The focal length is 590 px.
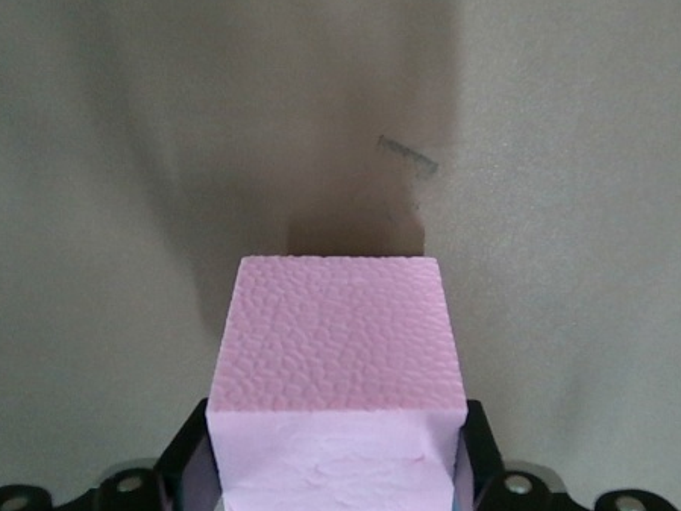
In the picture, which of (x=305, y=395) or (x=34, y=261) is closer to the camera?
(x=305, y=395)

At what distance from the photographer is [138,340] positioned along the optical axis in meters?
0.211

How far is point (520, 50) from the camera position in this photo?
6.08 inches

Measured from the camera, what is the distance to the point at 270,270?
0.175m

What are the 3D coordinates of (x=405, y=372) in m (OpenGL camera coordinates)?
(0.016, -0.028, -0.145)

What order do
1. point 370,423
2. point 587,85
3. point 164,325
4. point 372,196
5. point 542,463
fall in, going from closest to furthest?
1. point 370,423
2. point 587,85
3. point 372,196
4. point 164,325
5. point 542,463

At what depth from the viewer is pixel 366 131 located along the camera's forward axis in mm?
168

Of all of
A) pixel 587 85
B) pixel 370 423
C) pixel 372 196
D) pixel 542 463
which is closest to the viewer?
pixel 370 423

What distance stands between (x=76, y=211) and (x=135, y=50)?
0.182 feet

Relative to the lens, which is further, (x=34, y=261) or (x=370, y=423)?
(x=34, y=261)

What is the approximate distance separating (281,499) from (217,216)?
0.275 feet

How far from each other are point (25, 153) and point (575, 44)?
159 mm

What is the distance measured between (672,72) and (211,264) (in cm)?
15.0

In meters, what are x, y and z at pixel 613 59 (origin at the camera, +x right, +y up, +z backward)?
(0.075, 0.054, -0.155)

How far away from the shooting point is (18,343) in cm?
21.3

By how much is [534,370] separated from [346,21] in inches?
5.56

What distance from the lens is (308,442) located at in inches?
5.53

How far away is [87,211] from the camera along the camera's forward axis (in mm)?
184

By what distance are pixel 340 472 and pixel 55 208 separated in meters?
0.116

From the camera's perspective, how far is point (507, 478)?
0.385 ft

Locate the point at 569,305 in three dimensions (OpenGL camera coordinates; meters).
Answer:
(0.079, -0.017, -0.200)

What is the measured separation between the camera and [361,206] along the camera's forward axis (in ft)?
0.595
